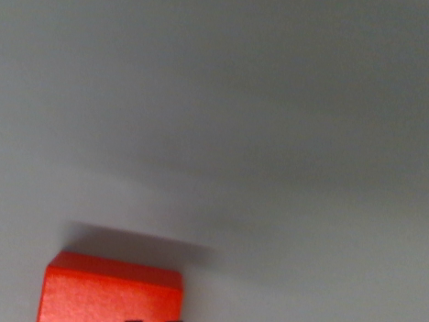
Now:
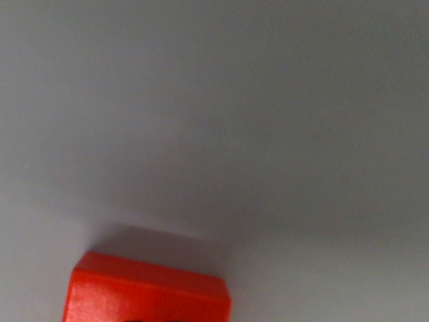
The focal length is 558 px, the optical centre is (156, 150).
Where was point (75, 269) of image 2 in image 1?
[49, 266]
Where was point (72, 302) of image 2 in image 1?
[47, 294]
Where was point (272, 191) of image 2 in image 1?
[223, 196]
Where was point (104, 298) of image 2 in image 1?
[73, 290]
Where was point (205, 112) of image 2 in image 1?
[164, 127]
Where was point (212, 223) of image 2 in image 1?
[170, 224]
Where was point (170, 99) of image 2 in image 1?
[134, 116]
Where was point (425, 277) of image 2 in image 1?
[355, 270]
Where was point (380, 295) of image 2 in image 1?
[316, 286]
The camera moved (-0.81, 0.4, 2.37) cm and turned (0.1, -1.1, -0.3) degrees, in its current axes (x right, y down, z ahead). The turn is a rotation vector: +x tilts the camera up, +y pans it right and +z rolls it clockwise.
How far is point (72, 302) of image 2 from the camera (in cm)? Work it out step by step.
Same point in image 1: (47, 294)
Lens distortion: small
With the camera's turn undone = (47, 294) rotated by (-0.1, 1.1, 0.3) degrees = (57, 294)
Parallax in x = 57 − 72 = -15 px
Pixels from centre = 57 − 156 = -99 px
Depth = (focal length × move right − pixels from centre × move ahead) ÷ parallax = (558 × (-0.81) − (-99) × 2.37) ÷ (-15) = (-451.98 − (-234.63)) ÷ (-15) = -217.35 ÷ (-15) = 14.5 cm
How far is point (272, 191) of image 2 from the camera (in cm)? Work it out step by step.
Same point in image 1: (223, 196)
Lens distortion: small
With the camera's turn undone = (223, 196) rotated by (-0.1, 1.1, 0.3) degrees = (234, 197)
Parallax in x = 234 − 272 = -38 px
Pixels from centre = 234 − 156 = 78 px
Depth = (focal length × move right − pixels from centre × move ahead) ÷ parallax = (558 × (-0.81) − 78 × 2.37) ÷ (-38) = (-451.98 − 184.86) ÷ (-38) = -636.84 ÷ (-38) = 16.8 cm
